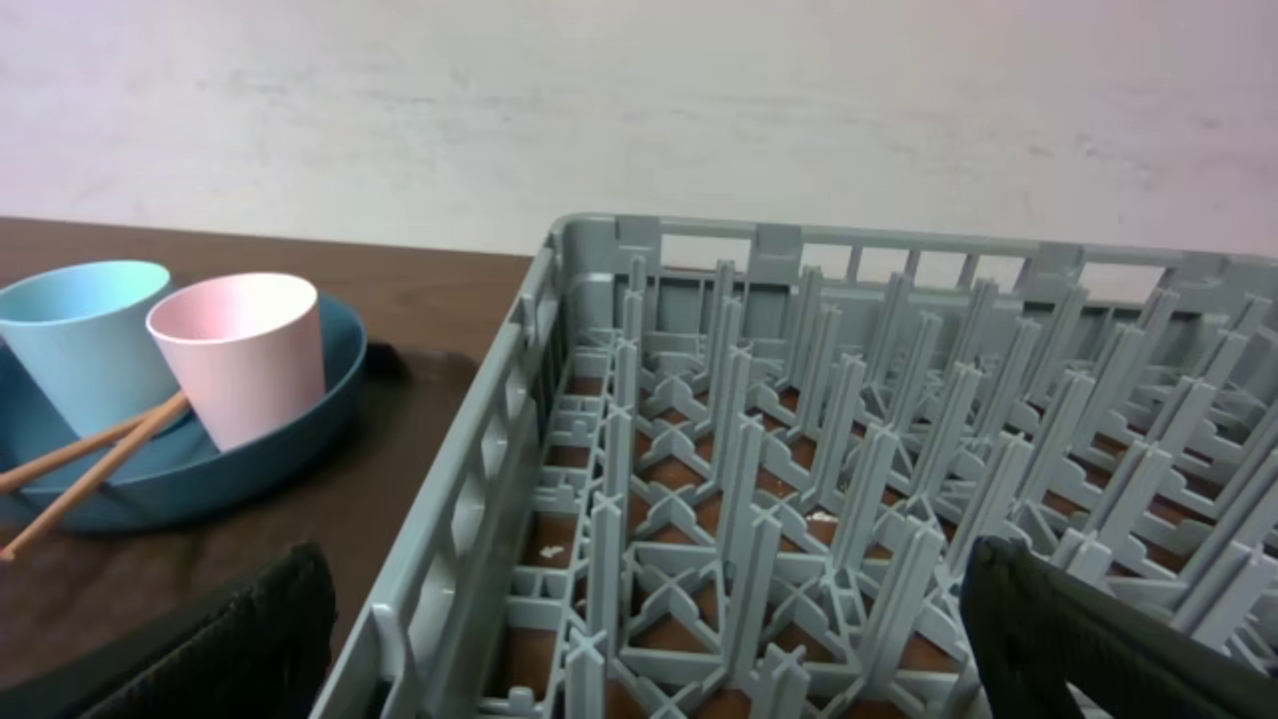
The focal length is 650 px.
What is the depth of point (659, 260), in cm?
43.3
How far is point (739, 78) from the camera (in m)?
0.528
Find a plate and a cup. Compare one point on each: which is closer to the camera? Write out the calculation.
Plate: at (180, 480), depth: about 28.3 cm
Cup: at (264, 392), depth: about 31.9 cm
Depths: 28.3 < 31.9
Answer: plate
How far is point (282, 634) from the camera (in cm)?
8.3
